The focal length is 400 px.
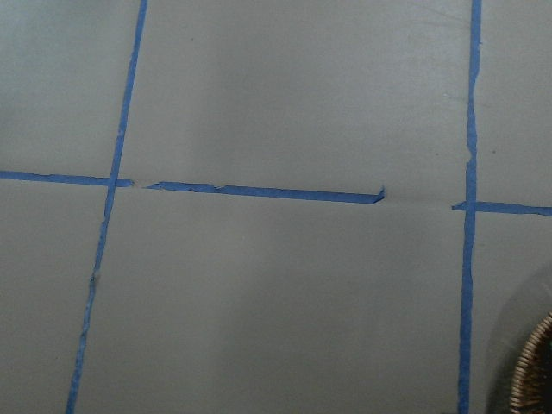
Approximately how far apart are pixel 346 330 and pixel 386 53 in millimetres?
302

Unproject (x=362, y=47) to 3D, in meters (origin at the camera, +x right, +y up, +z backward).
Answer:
(0.096, 0.178, -0.449)

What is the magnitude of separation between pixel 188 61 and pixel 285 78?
0.124 meters

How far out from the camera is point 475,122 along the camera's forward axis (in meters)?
0.411

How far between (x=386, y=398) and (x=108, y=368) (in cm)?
29.1

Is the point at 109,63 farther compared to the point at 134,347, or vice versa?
the point at 109,63

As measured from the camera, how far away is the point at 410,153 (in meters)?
0.417

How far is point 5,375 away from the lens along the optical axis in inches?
17.66

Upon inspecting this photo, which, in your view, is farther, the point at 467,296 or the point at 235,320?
the point at 235,320

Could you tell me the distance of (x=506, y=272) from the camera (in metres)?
0.379

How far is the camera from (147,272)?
1.453 feet

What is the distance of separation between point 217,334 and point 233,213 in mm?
128

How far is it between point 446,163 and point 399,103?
0.081 meters

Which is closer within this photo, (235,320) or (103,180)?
(235,320)

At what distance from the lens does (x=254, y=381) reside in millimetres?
401

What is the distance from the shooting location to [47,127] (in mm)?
503

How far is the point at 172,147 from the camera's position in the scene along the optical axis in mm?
467

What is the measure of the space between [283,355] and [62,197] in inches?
12.58

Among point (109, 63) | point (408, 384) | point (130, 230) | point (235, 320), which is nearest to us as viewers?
point (408, 384)

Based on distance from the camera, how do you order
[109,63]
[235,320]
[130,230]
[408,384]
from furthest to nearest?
[109,63] → [130,230] → [235,320] → [408,384]

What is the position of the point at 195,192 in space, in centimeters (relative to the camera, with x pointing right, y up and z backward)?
(-9.2, 1.5, -45.1)

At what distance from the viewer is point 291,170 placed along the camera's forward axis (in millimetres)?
436

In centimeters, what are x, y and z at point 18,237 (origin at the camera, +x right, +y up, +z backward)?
(-31.2, -3.8, -48.0)
